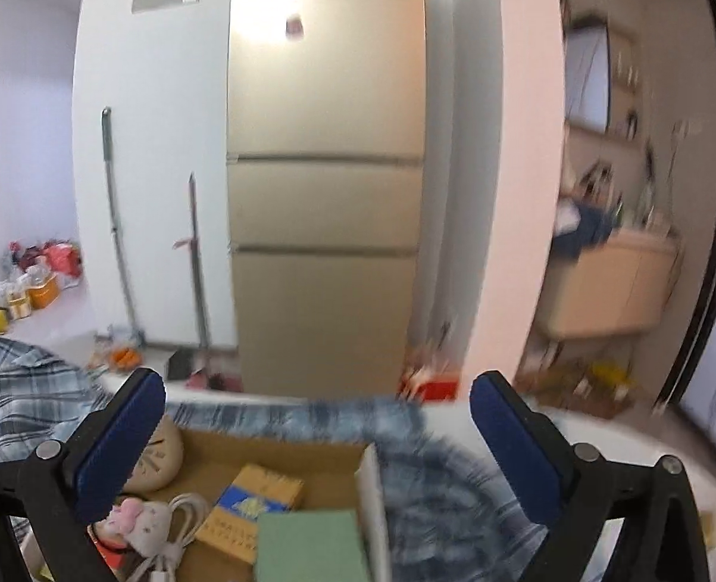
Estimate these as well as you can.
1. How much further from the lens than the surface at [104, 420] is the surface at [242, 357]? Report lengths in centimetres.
Around 102.5 cm.
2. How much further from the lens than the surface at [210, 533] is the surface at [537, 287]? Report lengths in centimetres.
Around 95.4 cm.
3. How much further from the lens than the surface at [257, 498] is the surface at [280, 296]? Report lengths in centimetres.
Around 77.2 cm.
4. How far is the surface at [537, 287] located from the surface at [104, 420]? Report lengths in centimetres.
Around 128.6 cm.
